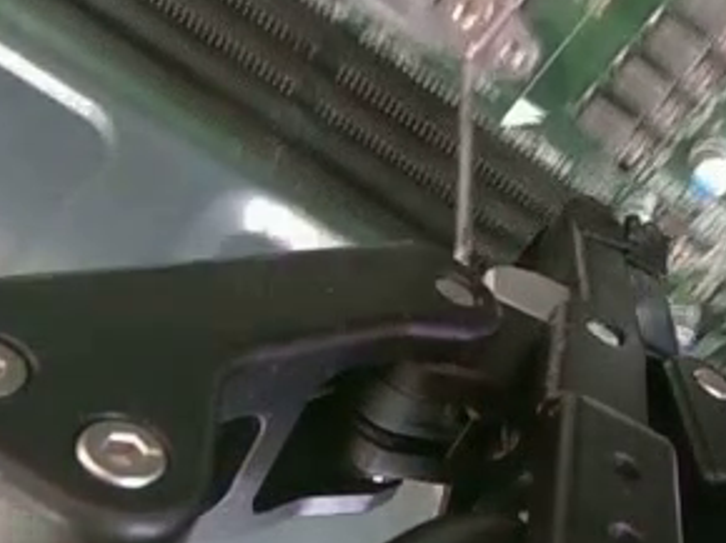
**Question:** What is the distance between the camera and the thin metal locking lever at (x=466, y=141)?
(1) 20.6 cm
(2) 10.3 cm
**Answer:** (1)

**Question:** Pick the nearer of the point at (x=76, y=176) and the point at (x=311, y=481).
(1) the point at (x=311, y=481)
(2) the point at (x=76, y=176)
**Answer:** (1)

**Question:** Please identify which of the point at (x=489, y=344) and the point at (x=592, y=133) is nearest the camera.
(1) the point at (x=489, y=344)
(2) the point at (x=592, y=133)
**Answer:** (1)

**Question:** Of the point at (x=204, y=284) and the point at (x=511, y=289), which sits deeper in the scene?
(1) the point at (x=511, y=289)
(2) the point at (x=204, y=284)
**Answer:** (1)

